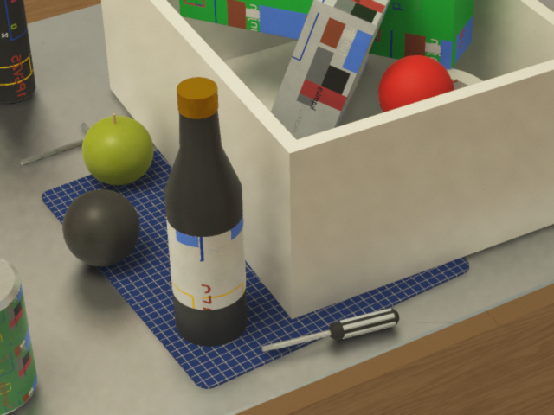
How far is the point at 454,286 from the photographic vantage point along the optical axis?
3.955 ft

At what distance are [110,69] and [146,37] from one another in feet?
0.483

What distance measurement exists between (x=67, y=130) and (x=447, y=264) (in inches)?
16.42

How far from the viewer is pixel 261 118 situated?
3.632 feet

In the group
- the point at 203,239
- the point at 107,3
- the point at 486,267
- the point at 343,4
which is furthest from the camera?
the point at 107,3

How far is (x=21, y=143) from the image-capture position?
138.5cm

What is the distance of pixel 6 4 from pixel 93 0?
161.9 cm

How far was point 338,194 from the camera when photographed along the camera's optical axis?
1.118 metres

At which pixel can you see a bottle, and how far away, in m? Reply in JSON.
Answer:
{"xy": [205, 225], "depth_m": 1.071}

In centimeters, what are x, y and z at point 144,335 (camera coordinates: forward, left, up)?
(116.3, 11.0, -10.6)

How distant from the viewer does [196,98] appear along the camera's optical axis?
101.9 cm

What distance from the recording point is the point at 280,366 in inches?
44.59

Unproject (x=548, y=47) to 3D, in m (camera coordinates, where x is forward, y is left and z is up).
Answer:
(1.229, -0.236, 0.139)

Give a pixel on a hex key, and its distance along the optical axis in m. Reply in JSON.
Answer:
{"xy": [55, 150], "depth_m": 1.366}

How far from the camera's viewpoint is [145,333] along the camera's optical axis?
3.825 feet

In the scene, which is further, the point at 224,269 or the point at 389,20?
the point at 389,20

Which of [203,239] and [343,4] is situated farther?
[343,4]

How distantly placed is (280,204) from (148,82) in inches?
10.75

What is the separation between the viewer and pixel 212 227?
1074 mm
